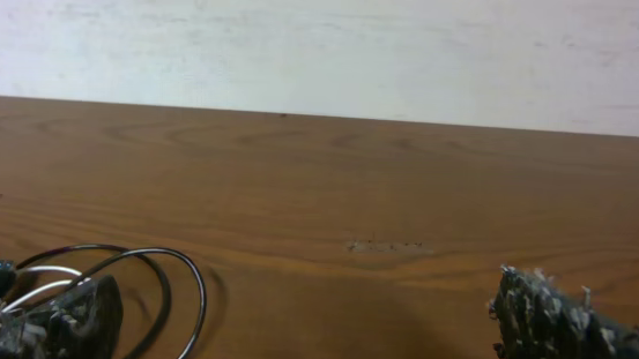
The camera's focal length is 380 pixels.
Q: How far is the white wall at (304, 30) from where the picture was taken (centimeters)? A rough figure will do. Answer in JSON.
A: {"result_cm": 54}
